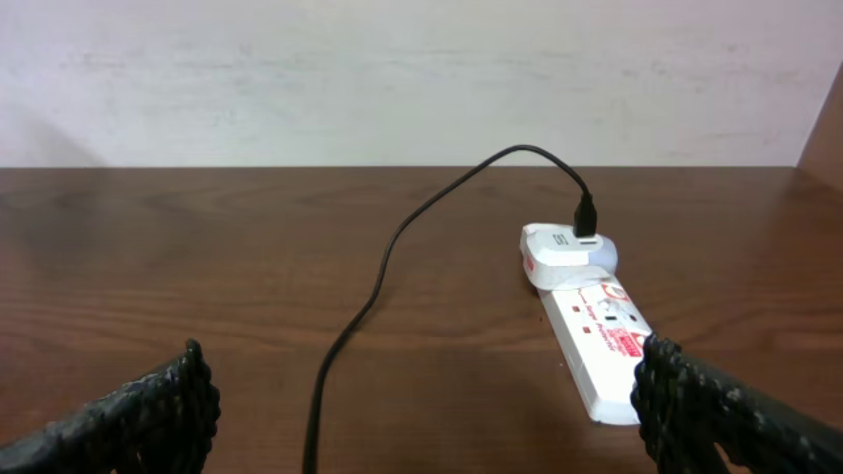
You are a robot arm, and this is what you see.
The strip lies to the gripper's right.
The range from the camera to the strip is 30 centimeters.
